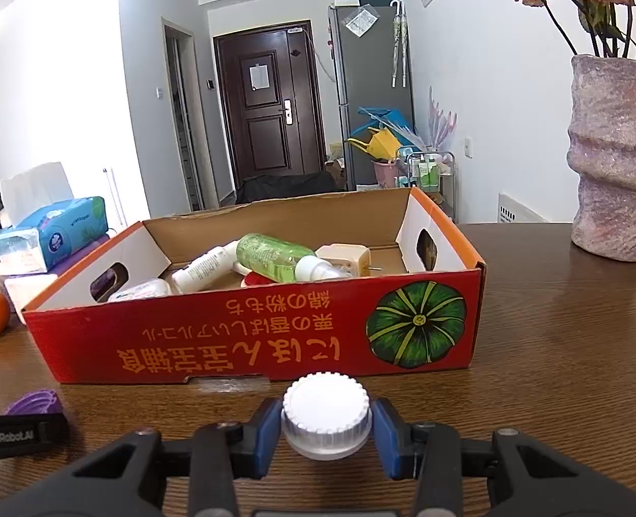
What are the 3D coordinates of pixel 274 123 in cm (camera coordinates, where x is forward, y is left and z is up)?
(428.9, 51.3, 160.8)

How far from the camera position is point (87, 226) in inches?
15.75

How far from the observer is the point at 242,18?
3.771 m

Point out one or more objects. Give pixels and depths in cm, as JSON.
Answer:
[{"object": "white cap", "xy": [326, 416], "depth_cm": 12.8}, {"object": "red cardboard box", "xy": [254, 342], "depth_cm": 21.5}, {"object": "green bottle", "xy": [274, 255], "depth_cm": 27.9}, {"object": "white bottle", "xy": [205, 267], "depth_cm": 35.8}, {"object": "stone-like vase", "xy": [616, 158], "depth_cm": 30.1}]

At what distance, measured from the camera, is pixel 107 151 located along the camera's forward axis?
2339mm

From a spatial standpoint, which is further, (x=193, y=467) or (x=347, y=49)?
(x=347, y=49)

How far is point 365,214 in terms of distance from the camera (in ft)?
1.335

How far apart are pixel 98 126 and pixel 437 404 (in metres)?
2.839

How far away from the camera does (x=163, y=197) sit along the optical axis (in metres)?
2.771

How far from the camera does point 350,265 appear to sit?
300mm

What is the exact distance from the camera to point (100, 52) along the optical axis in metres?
2.065

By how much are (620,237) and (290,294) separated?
1.261 feet

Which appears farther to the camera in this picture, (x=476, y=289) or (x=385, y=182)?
(x=385, y=182)

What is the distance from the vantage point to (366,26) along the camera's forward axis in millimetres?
2403

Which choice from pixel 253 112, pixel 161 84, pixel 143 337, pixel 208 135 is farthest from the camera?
pixel 253 112

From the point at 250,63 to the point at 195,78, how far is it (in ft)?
2.688

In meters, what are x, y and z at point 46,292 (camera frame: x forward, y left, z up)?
(0.251, 0.221, -0.018)

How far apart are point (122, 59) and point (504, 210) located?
8.184ft
